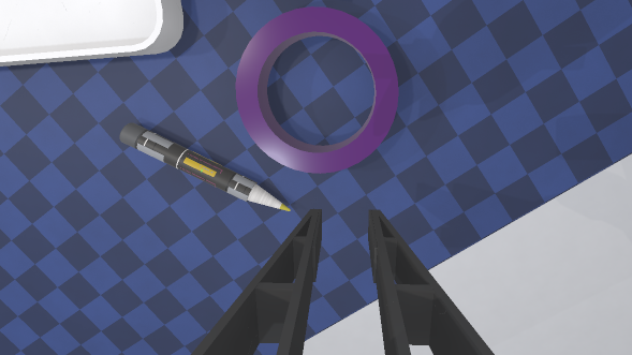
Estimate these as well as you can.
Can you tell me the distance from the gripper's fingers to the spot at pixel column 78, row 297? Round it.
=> 29 cm
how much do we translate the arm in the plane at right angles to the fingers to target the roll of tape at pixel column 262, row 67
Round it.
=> left 5 cm and up 6 cm
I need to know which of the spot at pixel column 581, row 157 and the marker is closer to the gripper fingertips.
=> the marker
